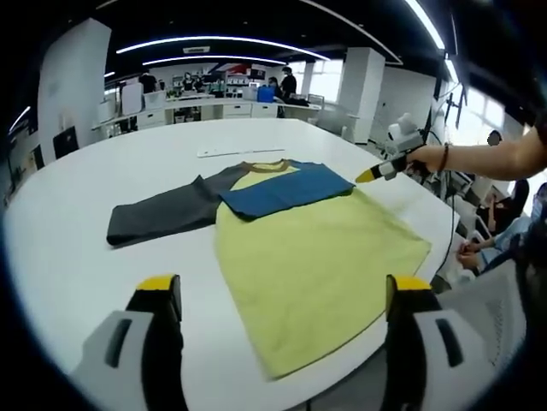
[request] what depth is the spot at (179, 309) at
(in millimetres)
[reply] Close to 77 millimetres.
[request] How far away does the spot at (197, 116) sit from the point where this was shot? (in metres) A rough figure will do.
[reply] It's 3.99 metres away.
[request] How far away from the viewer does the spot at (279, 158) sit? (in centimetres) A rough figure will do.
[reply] It's 53 centimetres away.
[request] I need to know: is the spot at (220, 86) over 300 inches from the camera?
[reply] nope
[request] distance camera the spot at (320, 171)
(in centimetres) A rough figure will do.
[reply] Somewhere near 47 centimetres.
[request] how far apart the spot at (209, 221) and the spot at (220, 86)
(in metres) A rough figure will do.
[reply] My estimate is 5.95 metres.
